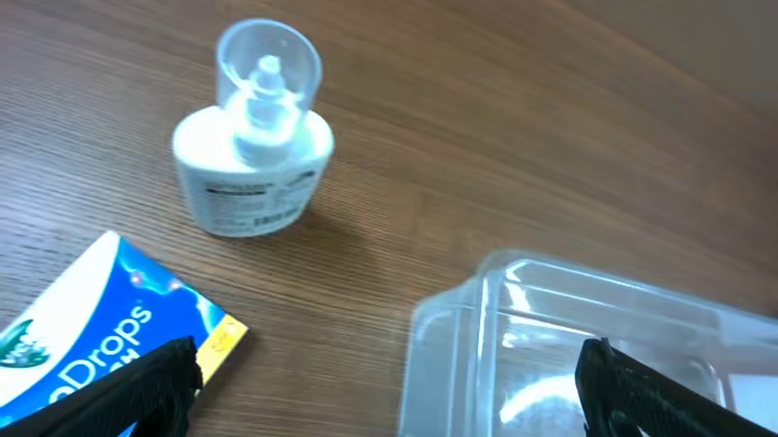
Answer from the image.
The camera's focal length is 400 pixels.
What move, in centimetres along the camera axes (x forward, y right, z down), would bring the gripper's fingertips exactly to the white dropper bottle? (4.2, -4.7, -6.0)
